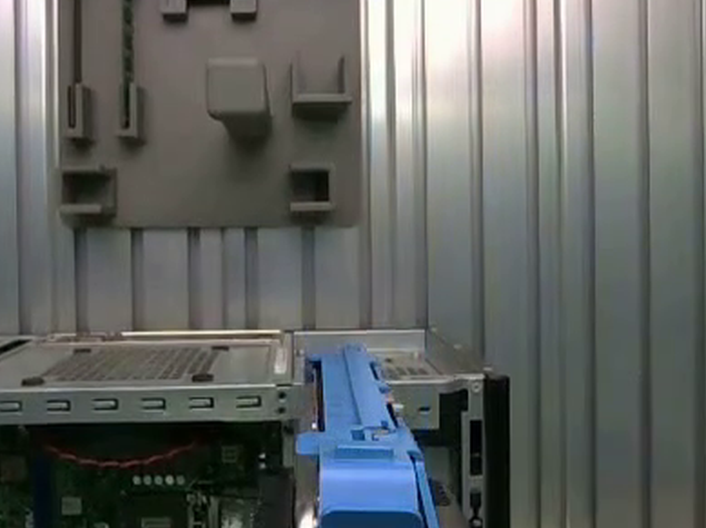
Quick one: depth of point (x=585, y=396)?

0.527 m

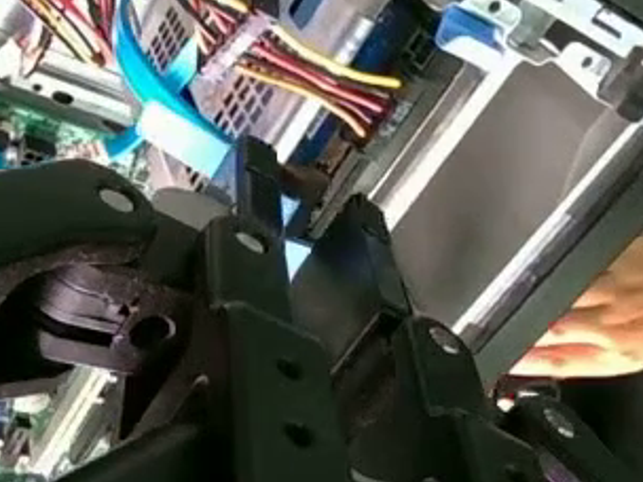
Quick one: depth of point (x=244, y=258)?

0.118 m

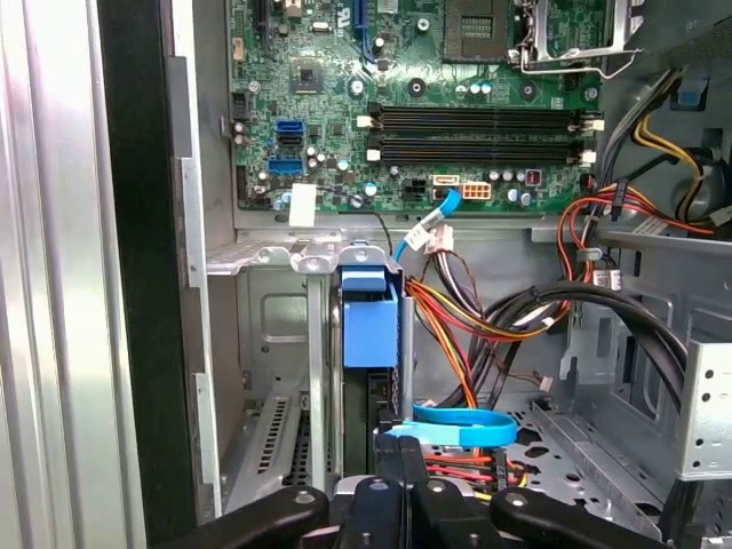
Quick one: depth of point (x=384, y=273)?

0.180 m

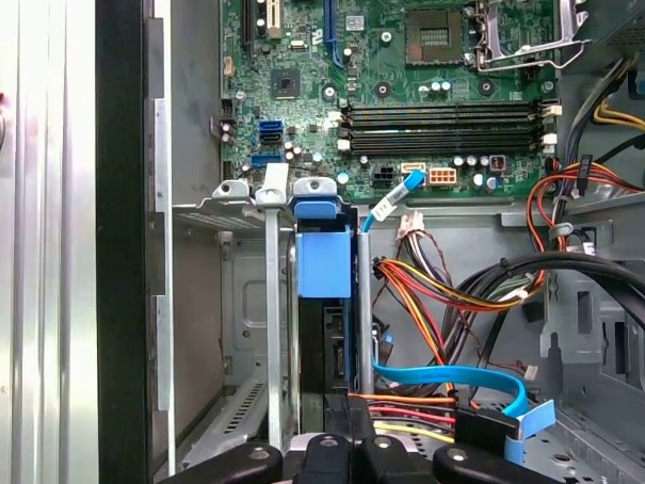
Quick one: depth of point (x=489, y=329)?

0.320 m

